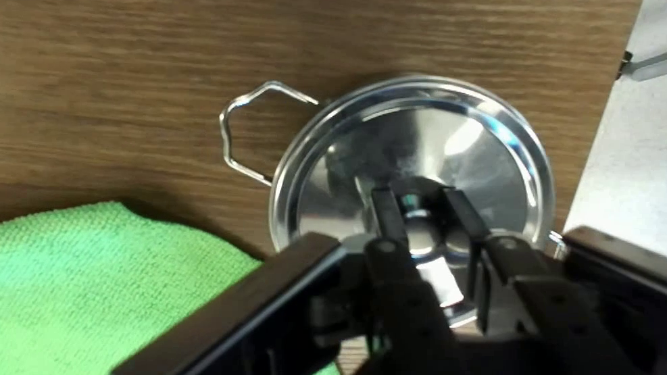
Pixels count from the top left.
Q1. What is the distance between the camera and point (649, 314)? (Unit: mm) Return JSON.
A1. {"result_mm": 106}

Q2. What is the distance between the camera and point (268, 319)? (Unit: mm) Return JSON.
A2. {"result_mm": 100}

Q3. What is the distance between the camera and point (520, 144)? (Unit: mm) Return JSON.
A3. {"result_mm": 180}

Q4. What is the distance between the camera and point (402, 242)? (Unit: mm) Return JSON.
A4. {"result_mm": 130}

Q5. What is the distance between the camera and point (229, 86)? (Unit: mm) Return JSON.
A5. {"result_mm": 193}

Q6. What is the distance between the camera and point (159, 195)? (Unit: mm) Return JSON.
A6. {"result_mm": 213}

